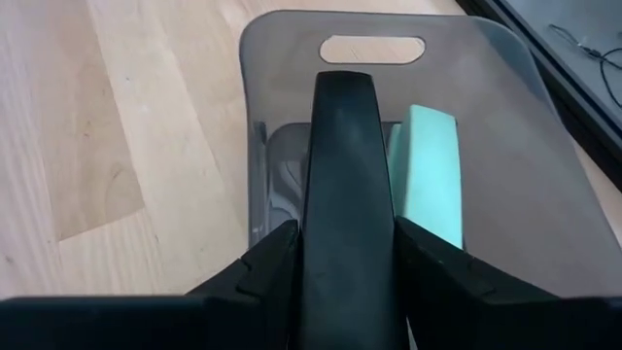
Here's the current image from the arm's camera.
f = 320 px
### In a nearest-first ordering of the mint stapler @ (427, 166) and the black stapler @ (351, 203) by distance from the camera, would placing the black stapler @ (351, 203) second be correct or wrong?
Wrong

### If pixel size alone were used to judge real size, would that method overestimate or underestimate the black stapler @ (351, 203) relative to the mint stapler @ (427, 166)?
Overestimate

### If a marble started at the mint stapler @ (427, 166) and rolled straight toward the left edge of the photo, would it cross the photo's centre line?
Yes

